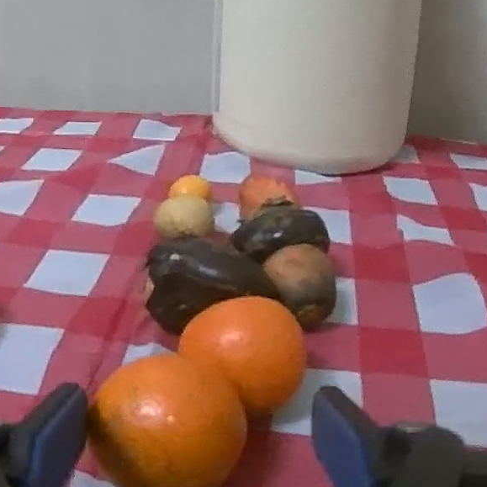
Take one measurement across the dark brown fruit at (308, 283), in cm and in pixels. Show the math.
Actual size ~ 3.0 cm
Opposite edges: (286, 247), (328, 316)
Apparent size = sqrt((328 - 286)**2 + (316 - 247)**2) = 81 px
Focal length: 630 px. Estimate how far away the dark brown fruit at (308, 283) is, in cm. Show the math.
Distance = focal length * actual size / apparent size = 630 * 3.0 / 81 = 23.3 cm
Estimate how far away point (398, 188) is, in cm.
35.9
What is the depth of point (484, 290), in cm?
25.5
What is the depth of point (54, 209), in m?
0.32
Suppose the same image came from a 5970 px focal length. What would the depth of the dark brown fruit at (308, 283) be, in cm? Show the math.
Distance = focal length * actual size / apparent size = 5970 * 3.0 / 81 = 221.1 cm
